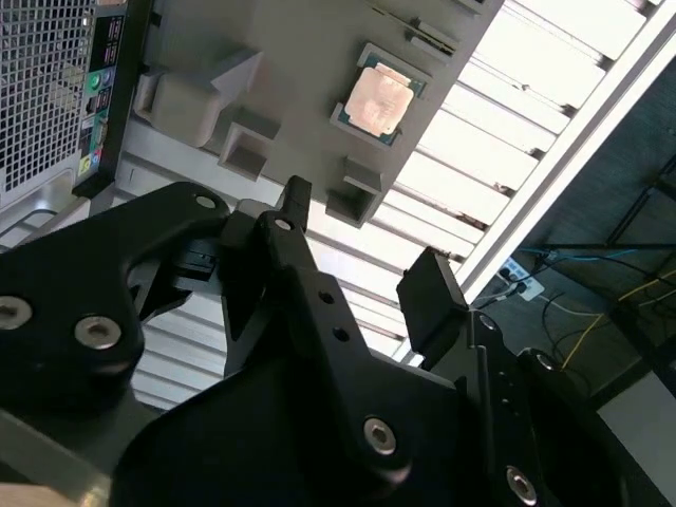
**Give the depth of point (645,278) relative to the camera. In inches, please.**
Its depth is about 53.3 in.

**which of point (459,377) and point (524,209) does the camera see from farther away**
The more distant is point (524,209).

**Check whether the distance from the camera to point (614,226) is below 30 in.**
no

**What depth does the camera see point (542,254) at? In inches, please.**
About 51.1 in from the camera.

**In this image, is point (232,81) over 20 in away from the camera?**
no

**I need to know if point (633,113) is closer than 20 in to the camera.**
no

